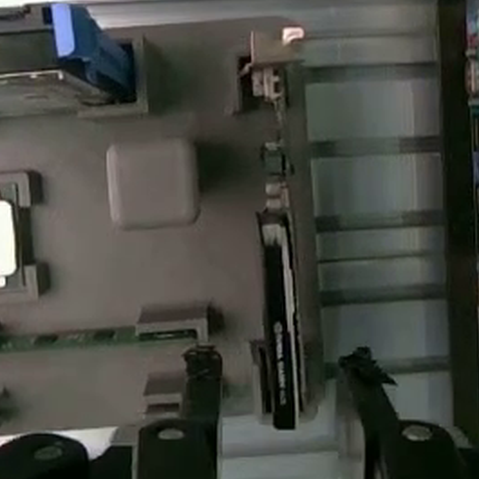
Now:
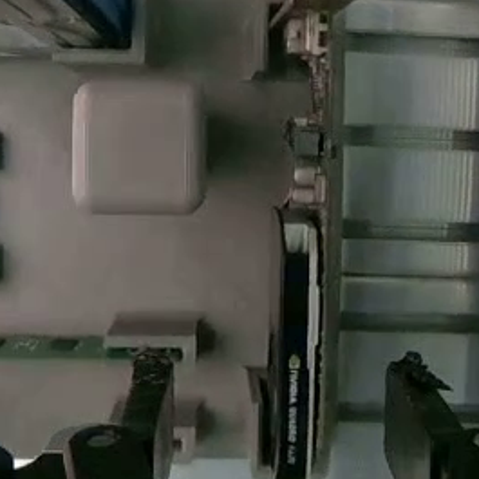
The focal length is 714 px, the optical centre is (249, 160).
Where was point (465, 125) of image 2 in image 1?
[407, 133]
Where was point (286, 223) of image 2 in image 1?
[264, 224]
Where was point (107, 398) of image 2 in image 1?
[142, 374]
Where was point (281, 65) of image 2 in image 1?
[252, 103]
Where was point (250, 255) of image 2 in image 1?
[244, 252]
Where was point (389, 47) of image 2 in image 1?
[342, 76]
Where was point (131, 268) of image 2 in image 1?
[151, 271]
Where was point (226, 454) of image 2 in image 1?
[241, 411]
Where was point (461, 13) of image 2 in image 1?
[396, 44]
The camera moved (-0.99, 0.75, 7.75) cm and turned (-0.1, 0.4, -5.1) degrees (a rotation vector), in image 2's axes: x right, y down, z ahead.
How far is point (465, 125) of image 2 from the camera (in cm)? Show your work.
In image 1: (407, 133)
Lens distortion: small
Without the rotation = (407, 133) rotated by (0.1, -0.4, 5.1) degrees = (404, 146)
Disparity in x = 404 - 465 = -61 px
Pixels from centre = 404 - 249 = 155 px
Depth = (focal length × move right - pixels from centre × move ahead) / disparity = (714 × (-0.99) - 155 × 7.75) / (-61) = (-706.86 - 1201.25) / (-61) = -1908.11 / (-61) = 31.3 cm
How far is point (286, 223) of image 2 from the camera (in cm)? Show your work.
In image 1: (264, 224)
Lens distortion: small
Without the rotation = (264, 224) rotated by (0.1, -0.4, 5.1) degrees = (253, 224)
Disparity in x = 253 - 286 = -33 px
Pixels from centre = 253 - 249 = 4 px
Depth = (focal length × move right - pixels from centre × move ahead) / disparity = (714 × (-0.99) - 4 × 7.75) / (-33) = (-706.86 - 31) / (-33) = -737.86 / (-33) = 22.4 cm
